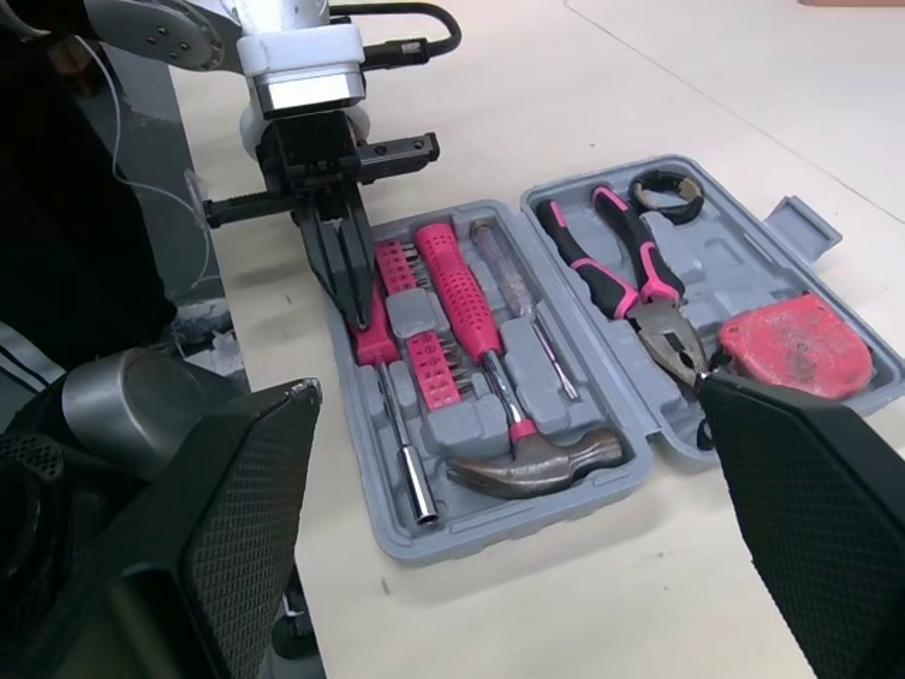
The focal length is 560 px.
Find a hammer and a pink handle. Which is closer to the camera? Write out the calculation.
Hammer: at (539, 467), depth ≈ 23.7 cm
Pink handle: at (460, 293), depth ≈ 30.0 cm
Compare the depths: 23.7 < 30.0
Closer: hammer
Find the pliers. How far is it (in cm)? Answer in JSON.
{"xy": [648, 307], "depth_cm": 29.1}
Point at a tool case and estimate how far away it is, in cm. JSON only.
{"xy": [740, 262], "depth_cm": 31.0}
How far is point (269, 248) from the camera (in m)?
0.366
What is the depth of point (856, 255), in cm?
33.1
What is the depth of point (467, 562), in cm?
23.1
